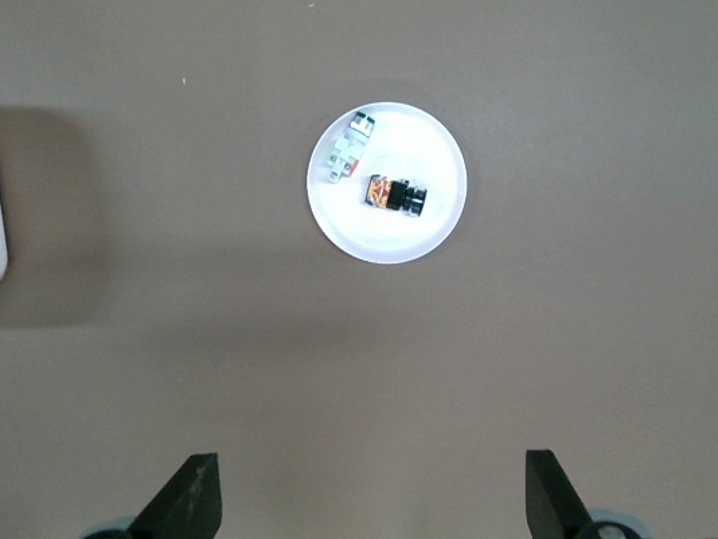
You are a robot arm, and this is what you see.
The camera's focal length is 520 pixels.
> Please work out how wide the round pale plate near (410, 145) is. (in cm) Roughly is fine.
18 cm
